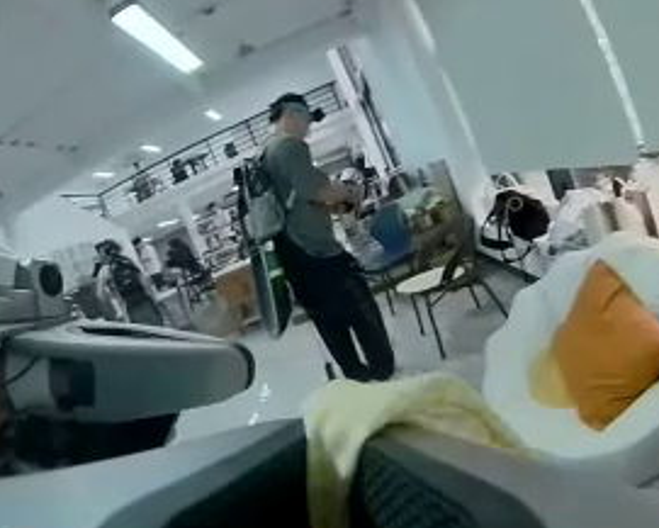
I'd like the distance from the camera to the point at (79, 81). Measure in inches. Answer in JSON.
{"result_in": 106.9}

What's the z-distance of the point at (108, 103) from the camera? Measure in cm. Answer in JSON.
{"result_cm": 332.9}

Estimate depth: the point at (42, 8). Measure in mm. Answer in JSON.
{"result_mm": 1675}

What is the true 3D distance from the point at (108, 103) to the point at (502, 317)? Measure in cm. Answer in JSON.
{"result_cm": 409.8}

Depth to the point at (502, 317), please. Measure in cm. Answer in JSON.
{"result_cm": 211.4}

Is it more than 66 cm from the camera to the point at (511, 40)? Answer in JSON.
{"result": true}

